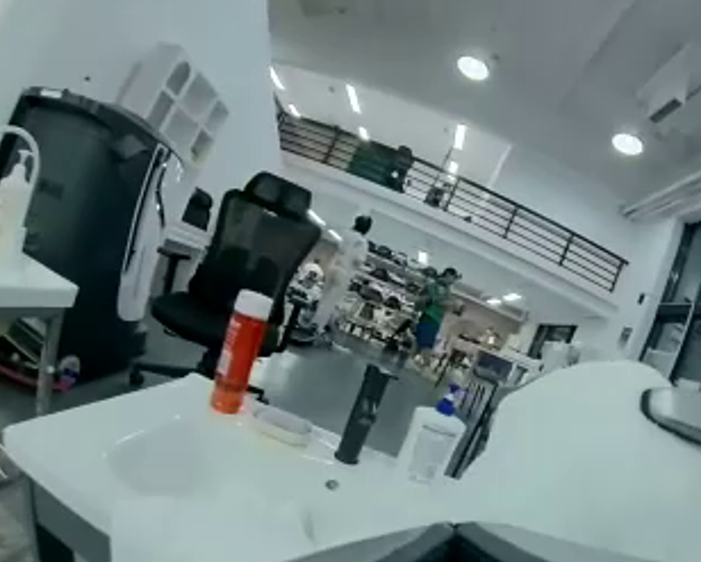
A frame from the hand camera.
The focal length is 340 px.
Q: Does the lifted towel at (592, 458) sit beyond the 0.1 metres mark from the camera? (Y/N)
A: Y
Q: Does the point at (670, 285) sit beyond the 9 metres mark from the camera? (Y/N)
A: N
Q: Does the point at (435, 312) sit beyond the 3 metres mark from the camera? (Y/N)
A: Y
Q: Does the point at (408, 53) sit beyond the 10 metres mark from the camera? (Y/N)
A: N
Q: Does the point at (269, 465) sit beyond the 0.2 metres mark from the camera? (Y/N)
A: Y
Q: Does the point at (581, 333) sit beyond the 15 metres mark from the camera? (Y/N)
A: N
